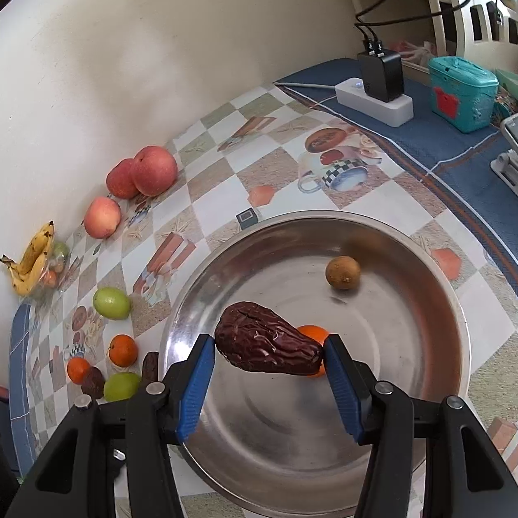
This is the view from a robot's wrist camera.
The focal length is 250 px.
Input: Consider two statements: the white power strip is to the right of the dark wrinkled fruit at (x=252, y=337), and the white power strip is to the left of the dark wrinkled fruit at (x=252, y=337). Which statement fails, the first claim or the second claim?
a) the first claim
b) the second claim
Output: b
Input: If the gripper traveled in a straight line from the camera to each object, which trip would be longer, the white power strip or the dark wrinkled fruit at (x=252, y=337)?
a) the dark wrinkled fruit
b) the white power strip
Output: b
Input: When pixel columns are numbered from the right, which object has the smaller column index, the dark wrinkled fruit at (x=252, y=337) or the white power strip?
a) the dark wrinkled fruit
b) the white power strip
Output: b
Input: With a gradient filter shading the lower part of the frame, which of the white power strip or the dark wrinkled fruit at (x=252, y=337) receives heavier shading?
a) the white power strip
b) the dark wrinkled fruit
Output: b
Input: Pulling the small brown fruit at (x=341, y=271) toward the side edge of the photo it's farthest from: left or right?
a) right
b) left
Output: b
